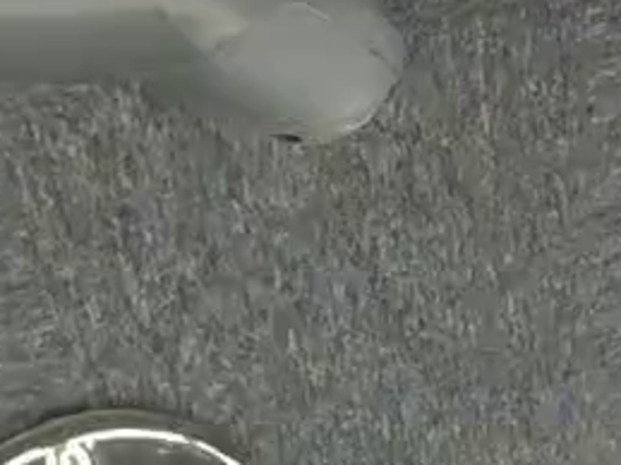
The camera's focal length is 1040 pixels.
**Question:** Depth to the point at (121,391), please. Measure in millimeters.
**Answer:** Approximately 980 mm.

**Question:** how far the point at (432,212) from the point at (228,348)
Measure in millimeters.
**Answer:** Approximately 239 mm.

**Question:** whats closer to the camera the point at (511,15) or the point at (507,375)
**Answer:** The point at (511,15).

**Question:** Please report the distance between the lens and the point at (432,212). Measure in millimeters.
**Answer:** Approximately 1024 mm.

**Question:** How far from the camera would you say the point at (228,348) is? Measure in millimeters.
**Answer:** Approximately 1003 mm.

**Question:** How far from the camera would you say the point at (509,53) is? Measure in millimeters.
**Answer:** Approximately 990 mm.

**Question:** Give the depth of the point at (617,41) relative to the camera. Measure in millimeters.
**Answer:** Approximately 1027 mm.

